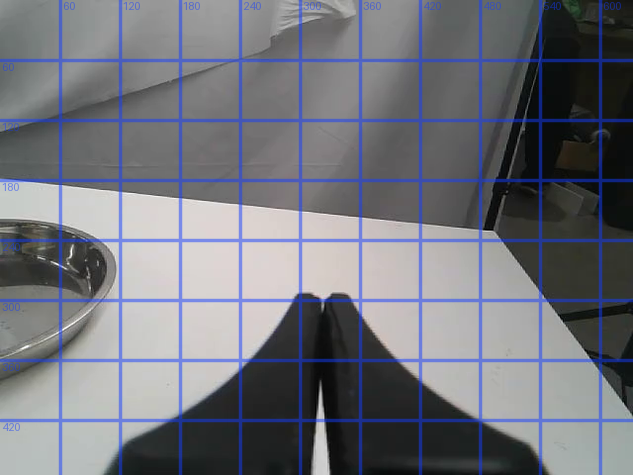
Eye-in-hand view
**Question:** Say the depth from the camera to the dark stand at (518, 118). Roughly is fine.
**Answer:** 1080 mm

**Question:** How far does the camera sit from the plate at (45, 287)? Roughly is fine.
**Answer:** 480 mm

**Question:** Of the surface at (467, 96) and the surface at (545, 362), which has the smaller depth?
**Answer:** the surface at (545, 362)

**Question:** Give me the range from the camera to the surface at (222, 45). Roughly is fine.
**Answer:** 1058 mm

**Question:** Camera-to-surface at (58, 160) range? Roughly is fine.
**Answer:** 1149 mm

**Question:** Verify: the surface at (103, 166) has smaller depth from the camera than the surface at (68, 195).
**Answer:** no

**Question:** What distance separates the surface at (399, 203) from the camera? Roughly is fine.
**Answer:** 1224 mm

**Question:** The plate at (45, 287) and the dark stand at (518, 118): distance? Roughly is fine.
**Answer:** 974 mm

